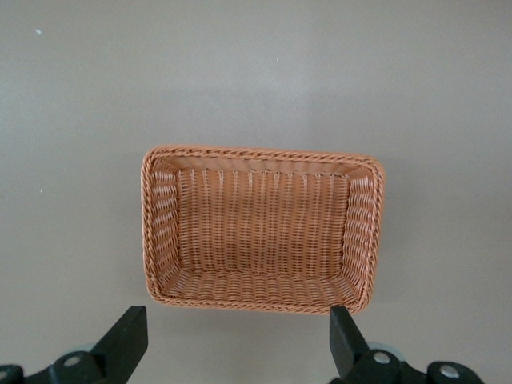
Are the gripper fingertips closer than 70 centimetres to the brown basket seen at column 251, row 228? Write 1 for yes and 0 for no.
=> 1
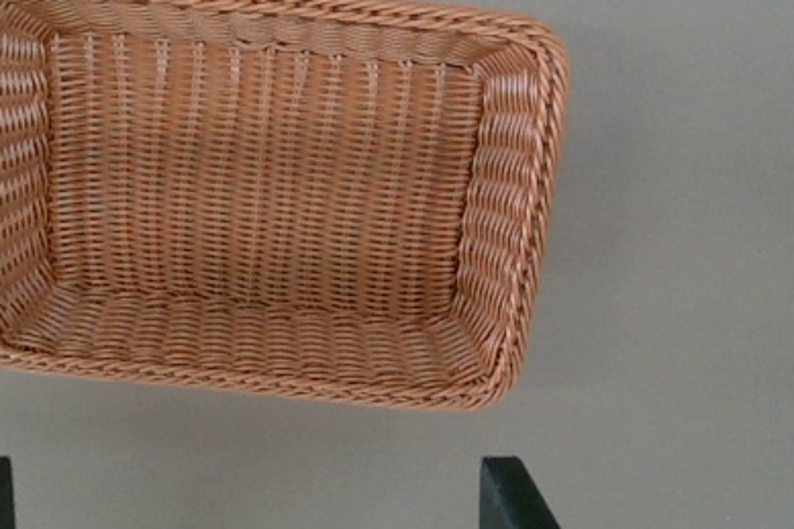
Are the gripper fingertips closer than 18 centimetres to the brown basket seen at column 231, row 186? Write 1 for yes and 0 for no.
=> 0
